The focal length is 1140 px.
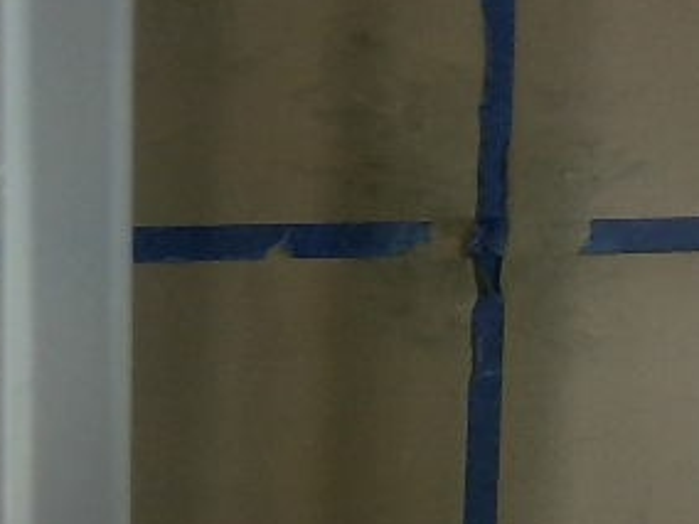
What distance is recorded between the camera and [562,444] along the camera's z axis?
13.57 inches

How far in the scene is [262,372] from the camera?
0.33m

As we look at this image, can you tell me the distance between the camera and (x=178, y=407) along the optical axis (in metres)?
0.32

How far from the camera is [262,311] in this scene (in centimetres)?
32.3

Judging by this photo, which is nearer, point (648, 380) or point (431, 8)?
point (431, 8)

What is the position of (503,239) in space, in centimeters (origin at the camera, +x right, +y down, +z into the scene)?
(4.4, -0.6, 33.3)

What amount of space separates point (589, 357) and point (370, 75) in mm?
106

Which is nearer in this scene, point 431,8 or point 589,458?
point 431,8

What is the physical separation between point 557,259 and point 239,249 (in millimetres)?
93

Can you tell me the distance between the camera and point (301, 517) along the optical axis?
1.095 ft

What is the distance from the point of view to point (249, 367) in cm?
32.5

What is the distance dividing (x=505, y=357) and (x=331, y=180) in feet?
0.24

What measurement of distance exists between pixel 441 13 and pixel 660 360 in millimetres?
122

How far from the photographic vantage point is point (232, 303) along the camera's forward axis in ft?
1.06

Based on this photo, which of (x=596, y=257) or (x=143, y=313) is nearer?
(x=143, y=313)

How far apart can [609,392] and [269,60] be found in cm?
14.1

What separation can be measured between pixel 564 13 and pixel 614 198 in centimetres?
5.5

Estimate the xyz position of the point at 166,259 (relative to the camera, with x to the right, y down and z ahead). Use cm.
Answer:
(-5.1, -0.1, 31.7)

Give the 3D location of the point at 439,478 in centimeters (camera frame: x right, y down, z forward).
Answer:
(2.7, 6.5, 33.9)

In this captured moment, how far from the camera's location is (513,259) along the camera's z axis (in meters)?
0.33

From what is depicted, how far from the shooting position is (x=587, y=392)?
34.4 centimetres
